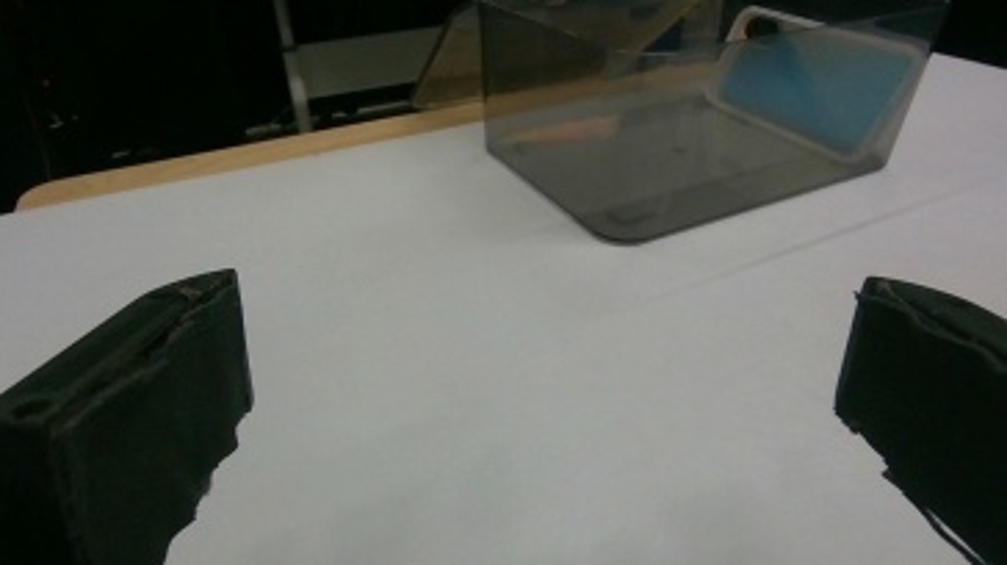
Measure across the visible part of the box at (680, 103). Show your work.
Physical size ≈ 25.9 cm
Edges: (485, 121), (917, 82)
Size in the image = √((917 - 485)² + (121 - 82)²) = 434 px
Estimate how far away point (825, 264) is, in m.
0.300
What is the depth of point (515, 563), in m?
0.177
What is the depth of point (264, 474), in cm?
20.5
